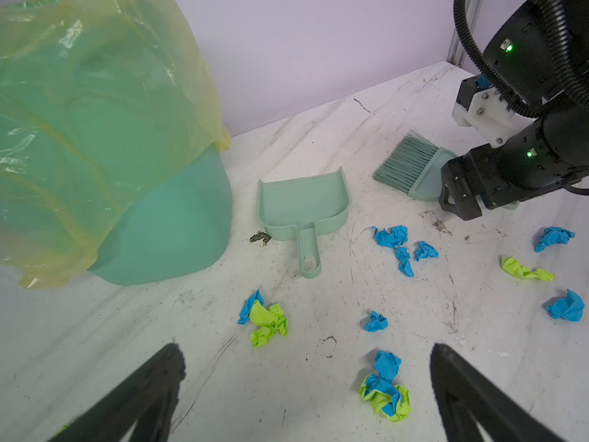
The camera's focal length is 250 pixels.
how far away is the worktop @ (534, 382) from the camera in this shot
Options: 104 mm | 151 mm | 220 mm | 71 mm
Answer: 220 mm
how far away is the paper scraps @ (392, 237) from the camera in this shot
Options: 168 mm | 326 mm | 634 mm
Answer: 326 mm
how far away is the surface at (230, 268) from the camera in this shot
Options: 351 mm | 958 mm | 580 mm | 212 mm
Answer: 351 mm
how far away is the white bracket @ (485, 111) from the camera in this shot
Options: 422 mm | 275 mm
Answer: 275 mm
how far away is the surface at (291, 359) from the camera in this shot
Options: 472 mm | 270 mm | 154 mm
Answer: 270 mm
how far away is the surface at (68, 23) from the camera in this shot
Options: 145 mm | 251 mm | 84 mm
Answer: 145 mm
